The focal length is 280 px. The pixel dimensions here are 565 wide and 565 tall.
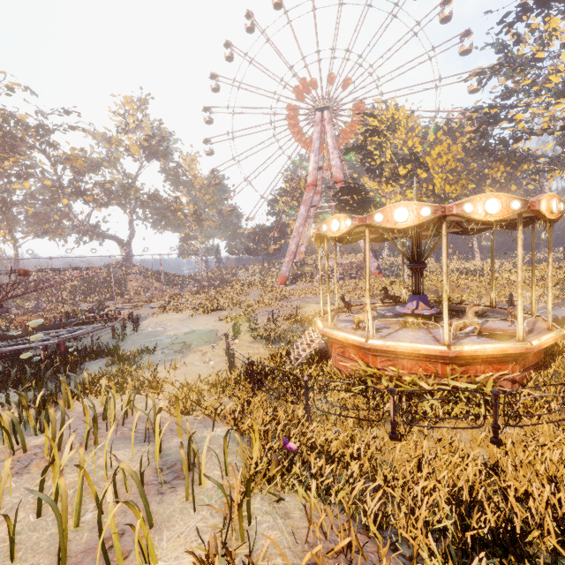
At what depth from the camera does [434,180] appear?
93.1 feet

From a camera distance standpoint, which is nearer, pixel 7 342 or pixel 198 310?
pixel 7 342

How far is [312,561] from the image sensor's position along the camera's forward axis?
9.41ft

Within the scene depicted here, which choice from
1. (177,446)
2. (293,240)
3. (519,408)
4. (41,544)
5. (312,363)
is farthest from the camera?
(293,240)

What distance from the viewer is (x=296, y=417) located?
7613 mm

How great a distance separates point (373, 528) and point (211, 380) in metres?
7.10

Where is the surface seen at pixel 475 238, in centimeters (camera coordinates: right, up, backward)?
(4052, 918, -5934)

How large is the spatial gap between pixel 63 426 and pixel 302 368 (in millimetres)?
6880

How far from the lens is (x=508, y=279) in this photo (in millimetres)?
24578

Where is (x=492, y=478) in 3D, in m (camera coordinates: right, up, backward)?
(3.56, -3.33, -4.79)

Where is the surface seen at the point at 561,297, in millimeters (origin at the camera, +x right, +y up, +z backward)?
(20073, -1113, -20359)

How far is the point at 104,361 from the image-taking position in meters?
12.4

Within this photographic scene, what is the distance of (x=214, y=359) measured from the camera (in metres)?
11.7

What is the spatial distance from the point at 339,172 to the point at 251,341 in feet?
118

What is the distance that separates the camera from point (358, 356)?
9031 mm

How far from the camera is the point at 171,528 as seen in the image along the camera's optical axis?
11.6 ft

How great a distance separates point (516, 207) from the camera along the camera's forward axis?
268 inches

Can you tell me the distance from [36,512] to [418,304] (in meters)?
11.1

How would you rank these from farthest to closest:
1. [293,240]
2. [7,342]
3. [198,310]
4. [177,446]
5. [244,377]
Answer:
[293,240], [198,310], [7,342], [244,377], [177,446]

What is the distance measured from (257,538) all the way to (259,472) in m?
1.06

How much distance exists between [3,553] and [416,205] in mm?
9410

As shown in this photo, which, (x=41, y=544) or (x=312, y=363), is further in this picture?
(x=312, y=363)

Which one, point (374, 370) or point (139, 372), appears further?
point (139, 372)
